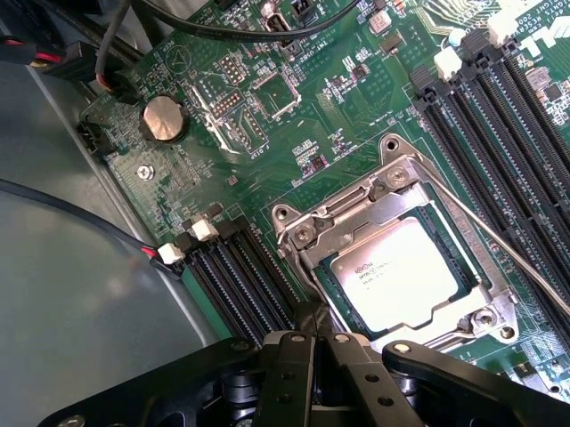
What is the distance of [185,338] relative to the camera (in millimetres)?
161

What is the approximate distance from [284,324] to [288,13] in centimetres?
13.7

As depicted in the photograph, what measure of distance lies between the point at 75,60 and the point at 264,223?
10.1 cm

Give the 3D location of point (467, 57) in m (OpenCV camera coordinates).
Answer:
(0.065, -0.057, 0.123)

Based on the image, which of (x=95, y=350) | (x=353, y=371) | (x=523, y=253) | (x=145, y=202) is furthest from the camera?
(x=145, y=202)

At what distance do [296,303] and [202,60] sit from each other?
0.391ft

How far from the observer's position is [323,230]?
15.1 cm

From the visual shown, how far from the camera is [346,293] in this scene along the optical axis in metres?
0.153

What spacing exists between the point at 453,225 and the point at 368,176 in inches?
1.59

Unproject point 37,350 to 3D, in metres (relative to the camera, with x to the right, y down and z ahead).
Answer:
(-0.073, 0.039, 0.102)

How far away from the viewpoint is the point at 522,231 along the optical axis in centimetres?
13.9

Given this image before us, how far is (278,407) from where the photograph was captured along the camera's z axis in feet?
0.234

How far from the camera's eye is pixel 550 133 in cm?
13.3

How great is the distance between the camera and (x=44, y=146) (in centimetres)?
14.8

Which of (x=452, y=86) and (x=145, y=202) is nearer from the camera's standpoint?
(x=452, y=86)

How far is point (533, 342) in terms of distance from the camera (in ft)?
0.485

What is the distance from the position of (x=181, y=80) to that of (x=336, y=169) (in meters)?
0.082

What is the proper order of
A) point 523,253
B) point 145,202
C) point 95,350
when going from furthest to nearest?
1. point 145,202
2. point 523,253
3. point 95,350

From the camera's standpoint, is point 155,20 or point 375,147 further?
point 155,20

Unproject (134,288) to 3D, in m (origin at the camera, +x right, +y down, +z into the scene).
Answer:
(-0.064, 0.031, 0.150)

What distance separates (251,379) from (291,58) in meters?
0.125

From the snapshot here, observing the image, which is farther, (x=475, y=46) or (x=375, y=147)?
(x=375, y=147)

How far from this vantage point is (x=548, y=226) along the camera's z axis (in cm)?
13.7
